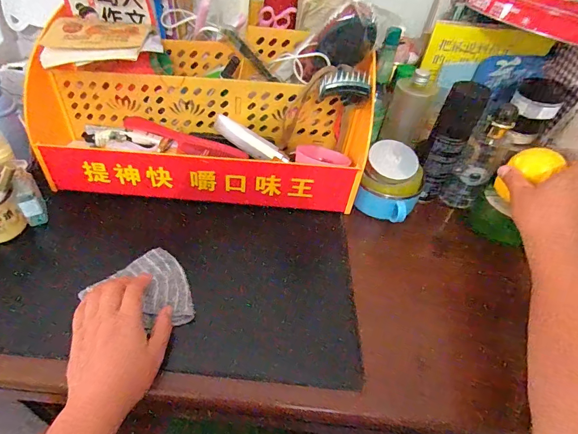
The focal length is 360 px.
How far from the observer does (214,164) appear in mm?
527

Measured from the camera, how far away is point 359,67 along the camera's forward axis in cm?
52.1

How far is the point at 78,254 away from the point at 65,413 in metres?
0.34

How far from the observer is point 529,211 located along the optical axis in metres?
0.47

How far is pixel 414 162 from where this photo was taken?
57.2cm

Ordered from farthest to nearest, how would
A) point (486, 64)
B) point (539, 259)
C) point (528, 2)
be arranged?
1. point (486, 64)
2. point (528, 2)
3. point (539, 259)

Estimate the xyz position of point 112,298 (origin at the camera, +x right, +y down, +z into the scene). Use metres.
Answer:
(-0.201, 0.092, 0.383)

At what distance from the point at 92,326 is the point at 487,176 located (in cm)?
58.0

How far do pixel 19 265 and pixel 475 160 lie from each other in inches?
29.20

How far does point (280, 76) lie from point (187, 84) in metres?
0.16

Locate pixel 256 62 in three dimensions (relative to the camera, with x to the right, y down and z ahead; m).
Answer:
(-0.052, -0.234, 0.535)

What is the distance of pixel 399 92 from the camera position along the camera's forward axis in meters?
0.60

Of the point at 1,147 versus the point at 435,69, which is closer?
the point at 1,147

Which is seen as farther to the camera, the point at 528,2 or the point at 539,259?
the point at 528,2

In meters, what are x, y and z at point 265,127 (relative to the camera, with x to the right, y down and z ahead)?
(-0.043, -0.151, 0.598)

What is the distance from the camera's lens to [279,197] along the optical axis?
57.1 cm

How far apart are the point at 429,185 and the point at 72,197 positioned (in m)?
0.60

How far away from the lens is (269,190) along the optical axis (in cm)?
56.1

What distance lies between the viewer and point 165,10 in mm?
533

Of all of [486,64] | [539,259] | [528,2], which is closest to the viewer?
[539,259]

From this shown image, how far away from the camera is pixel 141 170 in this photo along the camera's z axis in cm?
53.1

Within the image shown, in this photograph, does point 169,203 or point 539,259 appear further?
point 169,203

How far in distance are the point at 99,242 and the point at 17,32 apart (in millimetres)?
435
